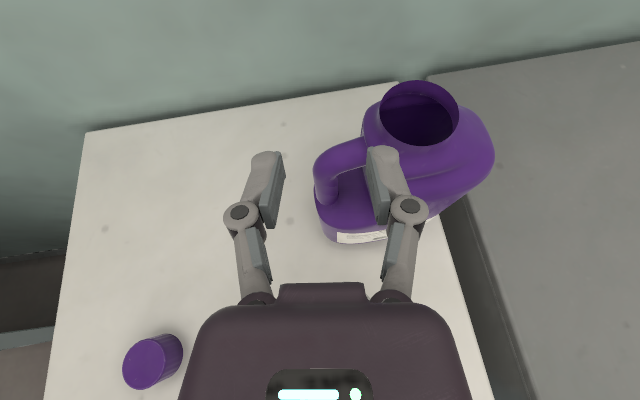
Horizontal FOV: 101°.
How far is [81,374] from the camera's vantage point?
371mm

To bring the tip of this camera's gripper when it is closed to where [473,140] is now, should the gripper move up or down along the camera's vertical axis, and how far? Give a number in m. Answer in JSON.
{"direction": "up", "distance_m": 0.034}

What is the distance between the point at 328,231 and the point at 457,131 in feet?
0.639

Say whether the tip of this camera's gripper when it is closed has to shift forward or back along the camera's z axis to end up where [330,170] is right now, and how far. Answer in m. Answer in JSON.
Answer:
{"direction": "forward", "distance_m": 0.098}

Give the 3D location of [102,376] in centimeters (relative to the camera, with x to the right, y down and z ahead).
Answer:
(-30.2, 24.5, 36.9)

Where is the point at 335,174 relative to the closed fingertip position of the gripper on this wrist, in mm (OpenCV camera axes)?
(11, -10, 102)

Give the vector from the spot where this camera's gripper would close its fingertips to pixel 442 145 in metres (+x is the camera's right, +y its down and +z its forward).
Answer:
(0.080, -0.025, 0.059)

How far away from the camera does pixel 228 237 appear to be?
0.419m

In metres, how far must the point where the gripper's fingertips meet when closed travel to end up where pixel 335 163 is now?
0.095

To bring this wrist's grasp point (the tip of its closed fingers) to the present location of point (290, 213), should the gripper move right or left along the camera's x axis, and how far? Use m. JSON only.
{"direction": "left", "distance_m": 0.049}

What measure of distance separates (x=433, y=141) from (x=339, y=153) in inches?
6.01

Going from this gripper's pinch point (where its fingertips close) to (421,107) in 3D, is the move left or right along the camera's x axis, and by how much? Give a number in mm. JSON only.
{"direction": "right", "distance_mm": 93}

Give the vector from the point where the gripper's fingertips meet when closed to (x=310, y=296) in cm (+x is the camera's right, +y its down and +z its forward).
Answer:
(-0.4, 3.5, -5.5)

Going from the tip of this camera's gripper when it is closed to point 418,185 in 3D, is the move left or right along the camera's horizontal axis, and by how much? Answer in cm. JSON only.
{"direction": "right", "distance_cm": 7.5}

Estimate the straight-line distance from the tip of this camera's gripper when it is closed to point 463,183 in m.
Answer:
0.147

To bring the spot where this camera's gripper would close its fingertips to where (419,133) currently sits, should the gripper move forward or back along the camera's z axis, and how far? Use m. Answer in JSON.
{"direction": "forward", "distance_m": 0.175}

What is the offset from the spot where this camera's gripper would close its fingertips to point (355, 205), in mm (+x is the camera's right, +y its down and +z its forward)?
(36, 17, 168)

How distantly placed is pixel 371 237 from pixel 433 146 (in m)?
0.199

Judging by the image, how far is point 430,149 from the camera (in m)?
0.175

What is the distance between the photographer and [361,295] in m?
0.064
